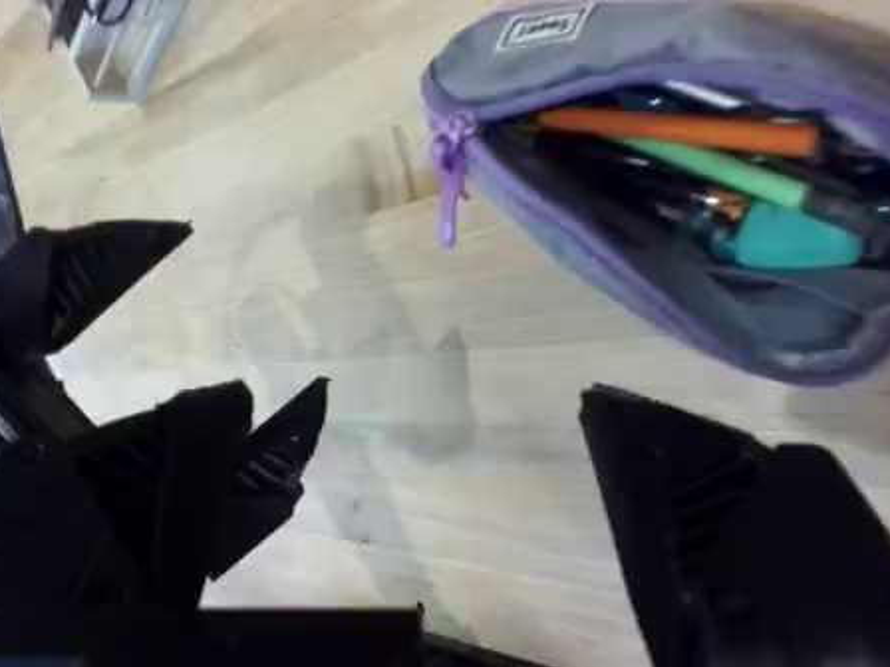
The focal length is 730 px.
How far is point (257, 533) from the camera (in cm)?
34.2
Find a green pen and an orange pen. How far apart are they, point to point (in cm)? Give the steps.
Green pen: at (720, 179), depth: about 26.7 cm
Orange pen: at (680, 132), depth: about 26.4 cm
Gap across the image: about 2.3 cm
Depth gap = 26.7 - 26.4 = 0.3 cm
Distance = sqrt(gap across the image^2 + depth gap^2) = sqrt(2.3^2 + 0.3^2) = 2.3 cm
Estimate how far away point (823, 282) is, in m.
0.257
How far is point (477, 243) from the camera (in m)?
0.403
